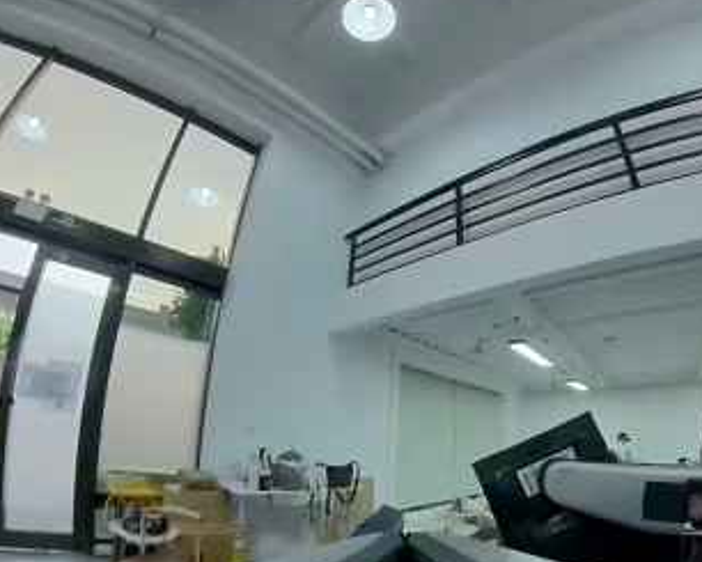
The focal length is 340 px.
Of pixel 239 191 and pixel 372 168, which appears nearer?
pixel 239 191

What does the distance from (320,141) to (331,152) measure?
0.937ft

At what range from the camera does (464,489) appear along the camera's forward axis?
5.504 m

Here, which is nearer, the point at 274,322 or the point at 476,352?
the point at 274,322

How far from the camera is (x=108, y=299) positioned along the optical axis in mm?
3221

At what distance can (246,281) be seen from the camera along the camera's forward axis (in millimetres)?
4070

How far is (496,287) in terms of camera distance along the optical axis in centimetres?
306.0

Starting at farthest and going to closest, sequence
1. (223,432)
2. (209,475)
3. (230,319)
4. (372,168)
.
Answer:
(372,168) > (230,319) > (223,432) > (209,475)

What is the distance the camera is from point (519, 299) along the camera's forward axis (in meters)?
3.414

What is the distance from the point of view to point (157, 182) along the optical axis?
12.929 feet

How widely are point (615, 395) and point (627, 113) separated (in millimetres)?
6252

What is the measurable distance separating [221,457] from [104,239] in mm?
2529

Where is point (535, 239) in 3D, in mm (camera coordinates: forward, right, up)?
(2884, 1628, 429)

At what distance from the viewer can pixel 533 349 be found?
414.4 centimetres

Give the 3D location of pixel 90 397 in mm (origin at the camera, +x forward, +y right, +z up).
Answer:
(2808, -2484, -955)

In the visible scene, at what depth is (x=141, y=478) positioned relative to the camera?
9.293 feet

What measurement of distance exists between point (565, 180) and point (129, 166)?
4621 mm

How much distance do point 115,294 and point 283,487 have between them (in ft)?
8.255

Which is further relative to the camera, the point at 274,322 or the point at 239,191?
the point at 239,191

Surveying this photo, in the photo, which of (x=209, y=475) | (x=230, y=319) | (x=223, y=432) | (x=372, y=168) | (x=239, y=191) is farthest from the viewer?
(x=372, y=168)

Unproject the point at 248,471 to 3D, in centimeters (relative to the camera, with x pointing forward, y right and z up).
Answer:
(265.5, -93.0, -158.8)

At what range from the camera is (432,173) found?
14.850ft

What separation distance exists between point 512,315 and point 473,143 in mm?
2232
